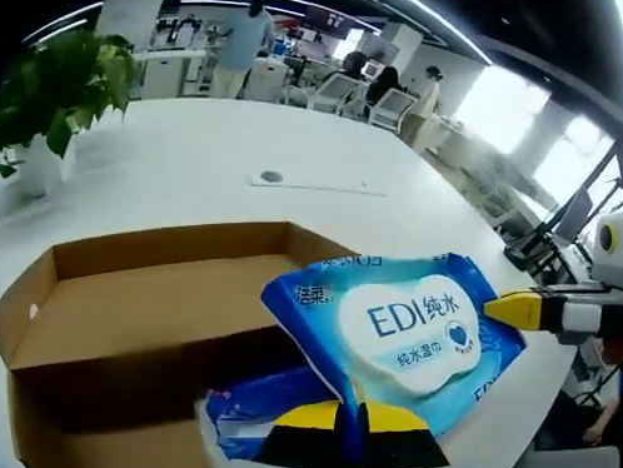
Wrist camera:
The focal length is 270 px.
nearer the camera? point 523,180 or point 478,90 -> Point 523,180.
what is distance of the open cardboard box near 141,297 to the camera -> About 0.19 meters.
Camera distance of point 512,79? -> About 3.16 meters.
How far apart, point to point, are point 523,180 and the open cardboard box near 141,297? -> About 4.71 meters.
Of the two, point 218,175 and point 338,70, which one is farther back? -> Point 338,70.
